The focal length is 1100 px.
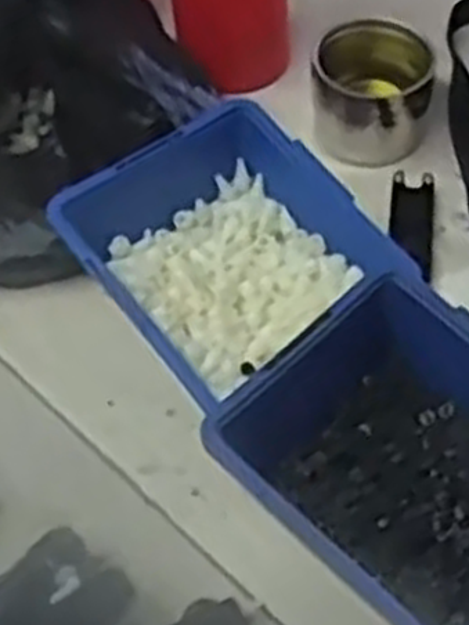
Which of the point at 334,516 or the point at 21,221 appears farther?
the point at 21,221

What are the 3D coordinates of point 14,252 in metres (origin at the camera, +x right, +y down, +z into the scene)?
(-0.107, -0.030, 0.546)

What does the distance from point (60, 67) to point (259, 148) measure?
10.2 cm

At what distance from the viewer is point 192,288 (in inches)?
20.82

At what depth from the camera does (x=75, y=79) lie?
1.723 feet

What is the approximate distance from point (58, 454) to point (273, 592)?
12.1cm

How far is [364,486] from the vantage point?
469mm

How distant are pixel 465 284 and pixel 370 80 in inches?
5.11

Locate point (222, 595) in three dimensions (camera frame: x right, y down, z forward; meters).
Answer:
(-0.005, 0.117, 0.458)

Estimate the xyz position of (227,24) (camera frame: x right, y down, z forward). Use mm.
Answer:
(-3, -154, 585)

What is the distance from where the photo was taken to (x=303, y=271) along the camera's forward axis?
531 millimetres

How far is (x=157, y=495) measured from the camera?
0.489 m

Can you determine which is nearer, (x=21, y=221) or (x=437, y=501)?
(x=437, y=501)

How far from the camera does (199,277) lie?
0.534 meters

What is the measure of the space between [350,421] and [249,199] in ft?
0.435

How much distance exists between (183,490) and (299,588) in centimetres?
6.9

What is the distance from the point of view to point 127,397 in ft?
1.727

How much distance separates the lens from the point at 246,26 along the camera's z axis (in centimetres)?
58.4

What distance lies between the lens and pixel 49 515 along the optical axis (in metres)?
0.493

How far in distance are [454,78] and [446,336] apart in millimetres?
204
